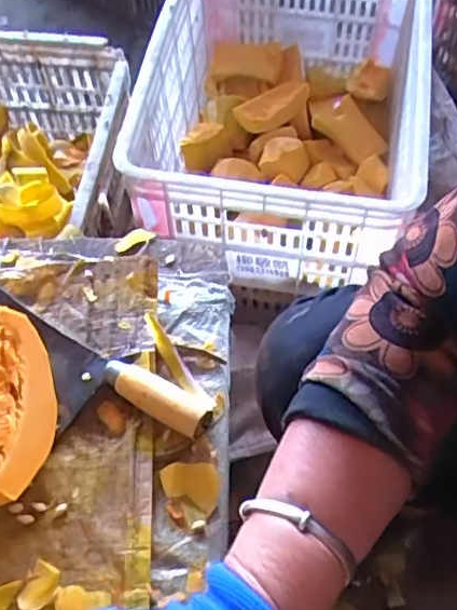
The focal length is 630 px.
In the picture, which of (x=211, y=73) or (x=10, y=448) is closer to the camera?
(x=10, y=448)

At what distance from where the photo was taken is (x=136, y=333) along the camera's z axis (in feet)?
1.913

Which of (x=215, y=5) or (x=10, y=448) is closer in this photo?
(x=10, y=448)

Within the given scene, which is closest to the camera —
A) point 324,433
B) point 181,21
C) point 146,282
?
point 324,433

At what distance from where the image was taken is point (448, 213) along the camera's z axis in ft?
1.079

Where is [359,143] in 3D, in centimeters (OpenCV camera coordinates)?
(20.8, -25.5, 100.2)

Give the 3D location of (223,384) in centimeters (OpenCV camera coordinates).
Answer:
(-0.4, 7.2, 56.7)

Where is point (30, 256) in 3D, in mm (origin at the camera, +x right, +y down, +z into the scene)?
(-196, -48, 643)

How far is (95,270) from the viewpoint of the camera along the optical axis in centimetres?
61.6

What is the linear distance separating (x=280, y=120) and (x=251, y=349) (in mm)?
378

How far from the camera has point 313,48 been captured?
1089 millimetres

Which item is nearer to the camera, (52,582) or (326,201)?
(52,582)

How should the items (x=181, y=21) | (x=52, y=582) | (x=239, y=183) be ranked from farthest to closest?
(x=181, y=21)
(x=239, y=183)
(x=52, y=582)

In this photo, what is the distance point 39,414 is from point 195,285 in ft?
0.621

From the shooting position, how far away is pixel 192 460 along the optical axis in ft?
1.721

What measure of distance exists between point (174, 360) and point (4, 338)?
14.2cm

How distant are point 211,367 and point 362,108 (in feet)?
2.050

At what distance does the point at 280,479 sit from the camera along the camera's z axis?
320 millimetres

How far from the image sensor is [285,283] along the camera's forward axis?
86.5 cm

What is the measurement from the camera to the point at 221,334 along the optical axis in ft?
1.951

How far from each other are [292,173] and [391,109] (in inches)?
8.21

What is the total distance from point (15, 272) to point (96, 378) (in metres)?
0.149

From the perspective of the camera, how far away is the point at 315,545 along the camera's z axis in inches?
11.56
